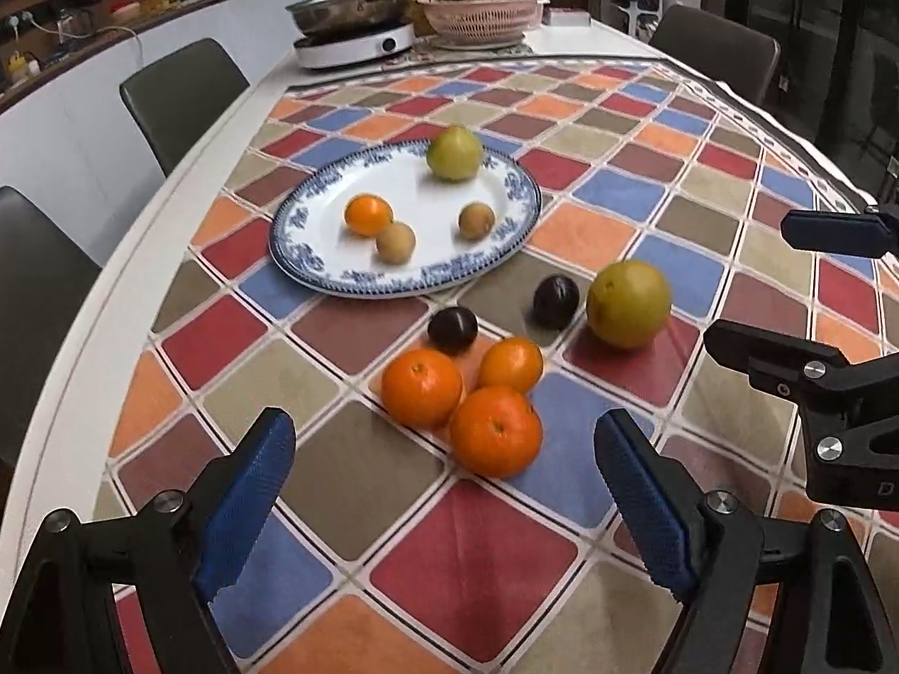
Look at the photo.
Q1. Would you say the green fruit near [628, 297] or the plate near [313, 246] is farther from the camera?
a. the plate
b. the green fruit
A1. a

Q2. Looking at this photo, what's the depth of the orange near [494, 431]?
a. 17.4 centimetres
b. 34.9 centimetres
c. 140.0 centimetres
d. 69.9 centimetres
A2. a

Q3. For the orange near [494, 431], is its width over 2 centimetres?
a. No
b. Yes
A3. b

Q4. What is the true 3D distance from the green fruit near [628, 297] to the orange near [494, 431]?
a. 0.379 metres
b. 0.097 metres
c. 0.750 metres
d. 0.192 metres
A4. b

